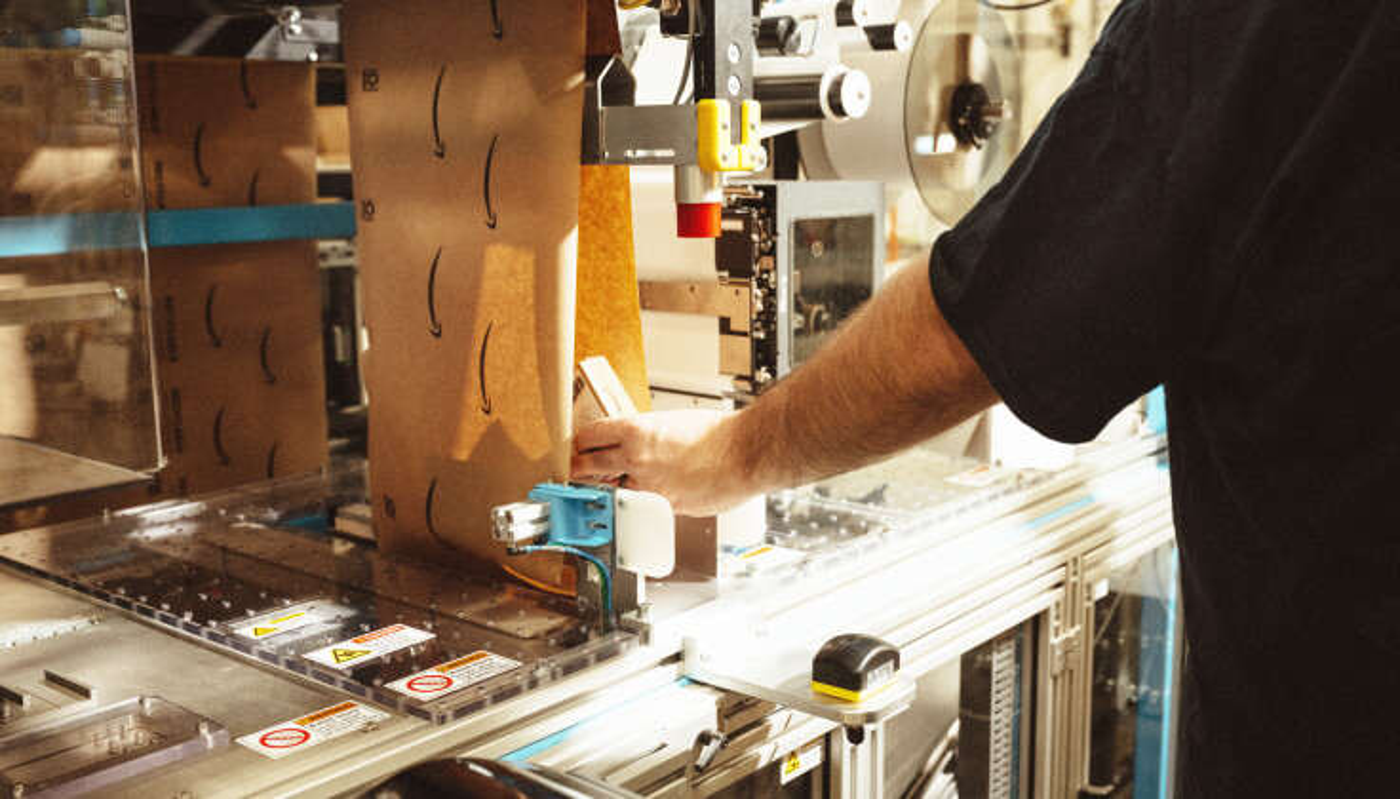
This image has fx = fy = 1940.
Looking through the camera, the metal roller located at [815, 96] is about 215.9 centimetres away.
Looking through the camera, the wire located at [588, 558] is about 187.5 centimetres away.
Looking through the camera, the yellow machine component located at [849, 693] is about 172.3 centimetres away.
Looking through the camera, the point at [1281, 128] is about 138.8 centimetres away.
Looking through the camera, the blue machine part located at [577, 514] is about 185.9 centimetres away.
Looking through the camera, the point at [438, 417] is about 204.2 centimetres away.
